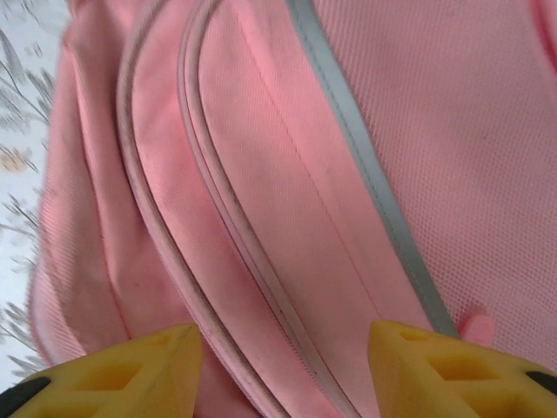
<question>Identify whichever of the point at column 153, row 50 and the point at column 50, row 25 lies farther from the camera.</question>
<answer>The point at column 50, row 25 is the farther one.</answer>
<question>Estimate the distance between the camera and the point at column 281, row 186. A rough figure will do.</question>
<answer>Close to 0.12 m.</answer>
<question>What's the camera depth reading for the point at column 310, row 225? A rough figure will do.</question>
<answer>0.13 m or so.</answer>
<question>Camera-to-point at column 414, row 404 range? A rough figure will do.</question>
<answer>Roughly 0.06 m.</answer>
<question>Depth of the point at column 177, row 270 from the viewer? A rough figure will do.</question>
<answer>0.12 m.</answer>
<question>So how far away from us is the point at column 94, row 35 in this picture? A rough figure will do.</question>
<answer>I'd say 0.12 m.</answer>
